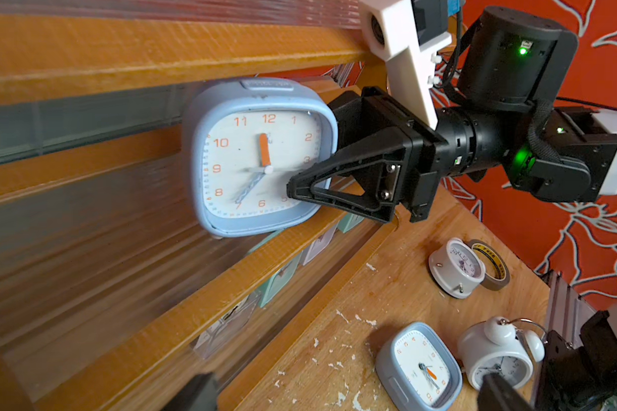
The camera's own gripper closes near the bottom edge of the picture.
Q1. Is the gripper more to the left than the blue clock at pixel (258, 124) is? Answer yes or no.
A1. no

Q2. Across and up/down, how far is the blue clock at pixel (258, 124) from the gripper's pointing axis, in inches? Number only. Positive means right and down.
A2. (-2.0, -1.2)

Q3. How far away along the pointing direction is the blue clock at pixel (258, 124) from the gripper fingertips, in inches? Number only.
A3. 5.5

